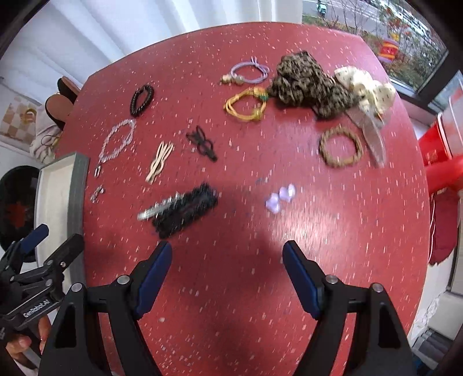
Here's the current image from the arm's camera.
**From this photo, how wide is the black beaded barrette seen at (187, 209)? Roughly is fine. Don't use digits.**
three centimetres

**The black beaded barrette seen at (187, 209) to the black hair clip seen at (205, 145), how far? Roughly is fine. Don't use digits.**
eight centimetres

**Please report the distance between the lens and the black beaded barrette seen at (187, 209). Roughly is fine. Don't use digits.**
nineteen centimetres

